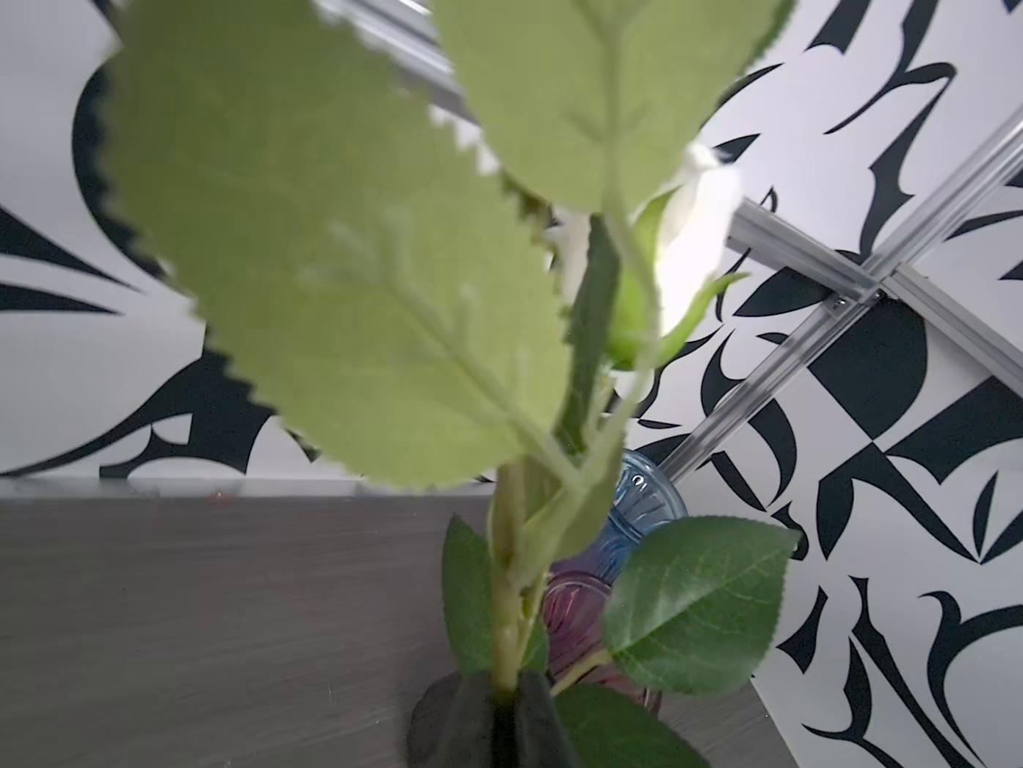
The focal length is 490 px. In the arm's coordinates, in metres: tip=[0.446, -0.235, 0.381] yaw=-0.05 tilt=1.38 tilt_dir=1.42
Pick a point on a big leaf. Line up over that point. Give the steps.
Big leaf: at (698, 589)
Where the gripper would land: below the image
Gap right in the image ≈ 0.069 m
Gap up in the image ≈ 0.044 m
Image right, in the arm's axes = (cos(yaw), sin(yaw)) = (cos(-0.05), sin(-0.05)) = (0.999, -0.050)
Image up, in the arm's axes = (-sin(yaw), cos(yaw)) = (0.050, 0.999)
Move = gap right × image right + gap up × image up = 0.069 × (0.999, -0.050) + 0.044 × (0.050, 0.999) = (0.071, 0.041) m
New position = tip + move = (0.446, -0.235) + (0.071, 0.041) = (0.517, -0.194) m
Distance to move = √(0.071² + 0.041²) = 0.082 m
Lined up to begin with (within 0.02 m)? 0.082 ≥ 0.02, so no
